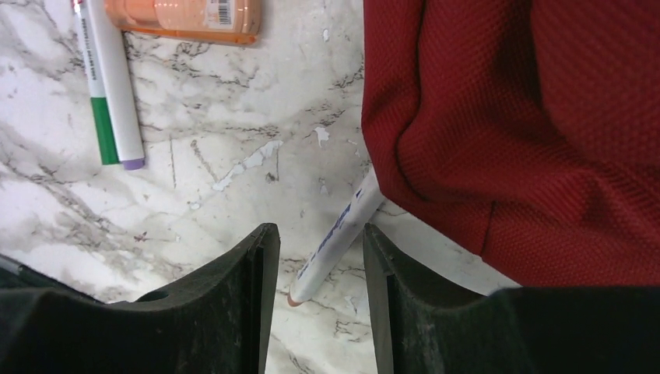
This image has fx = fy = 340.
Input: Estimate depth: the spot at pixel (46, 47).
a) 20.4 centimeters b) 33.5 centimeters
Output: a) 20.4 centimeters
Input: Compute the depth of the spot at pixel (267, 47) in camera coordinates.
a) 54.3 centimeters b) 15.7 centimeters c) 8.5 centimeters d) 29.2 centimeters
Output: b) 15.7 centimeters
Input: Say the depth of the spot at pixel (525, 254).
a) 5.1 centimeters b) 8.7 centimeters
Output: b) 8.7 centimeters
Input: Need depth of the spot at pixel (363, 328) from the camera.
a) 31.4 centimeters b) 18.9 centimeters c) 11.4 centimeters
Output: b) 18.9 centimeters
Input: Which sits closer to the camera, the spot at pixel (359, 330) or the spot at pixel (394, 216), in this frame?
a) the spot at pixel (359, 330) b) the spot at pixel (394, 216)
Output: b) the spot at pixel (394, 216)
